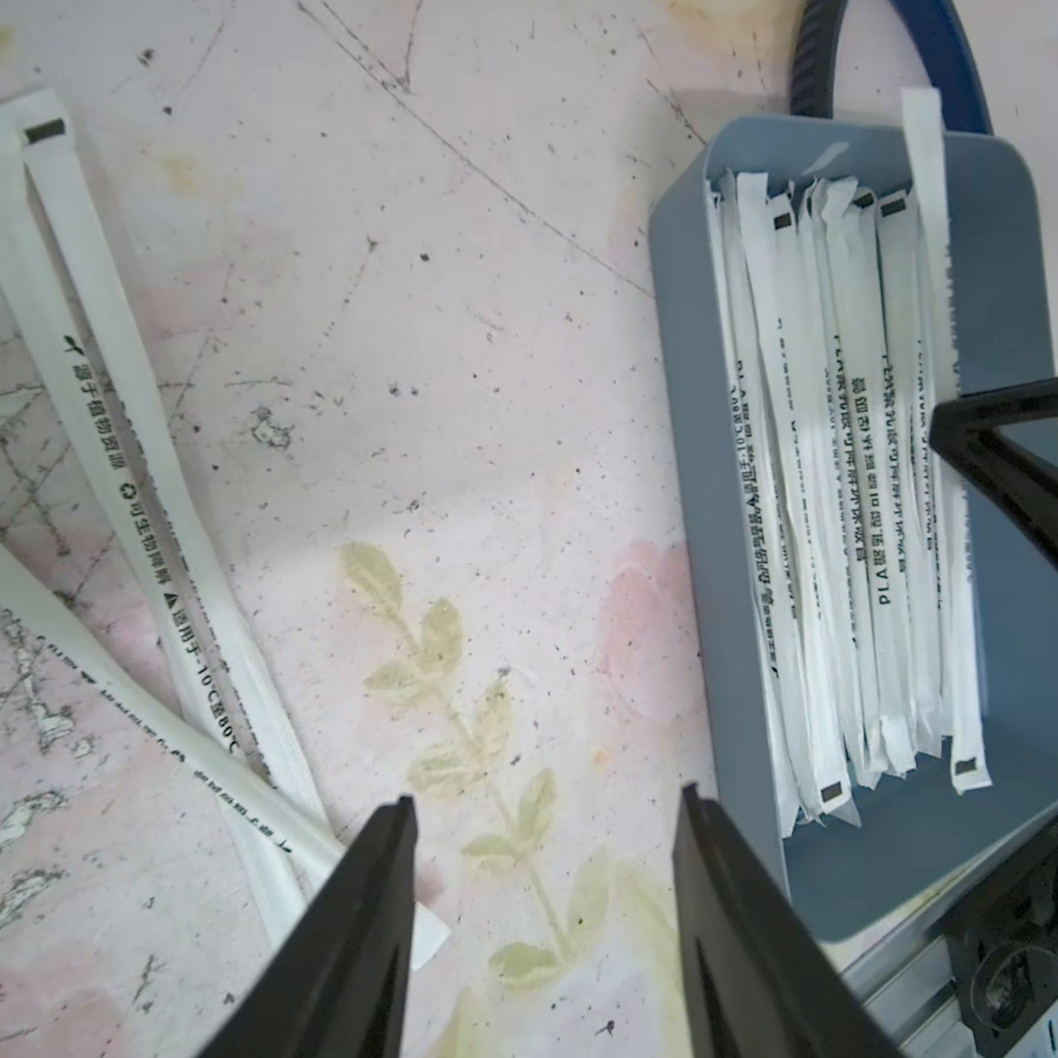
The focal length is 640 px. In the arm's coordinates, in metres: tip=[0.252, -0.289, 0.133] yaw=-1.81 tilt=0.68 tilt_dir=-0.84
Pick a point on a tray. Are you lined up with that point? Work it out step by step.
Tray: pixel (1020, 614)
Spot straight below the gripper: (393, 681)
Offset right in the picture ≈ 0.293 m
Offset up in the picture ≈ 0.008 m
Picture right, in the arm's axes = (cos(yaw), sin(yaw)) = (cos(-1.81), sin(-1.81)) = (-0.237, -0.972)
Picture up, in the arm's axes = (-sin(yaw), cos(yaw)) = (0.972, -0.237)
Move = offset right * picture right + offset up * picture up = 0.293 * (-0.237, -0.972) + 0.008 * (0.972, -0.237) = (-0.062, -0.287) m
Target = tip + move = (0.252, -0.289) + (-0.062, -0.287) = (0.190, -0.576) m
Length of the move = sqrt((-0.062)^2 + (-0.287)^2) = 0.294 m
Lined up (within 0.02 m)? 0.294 >= 0.02, so no
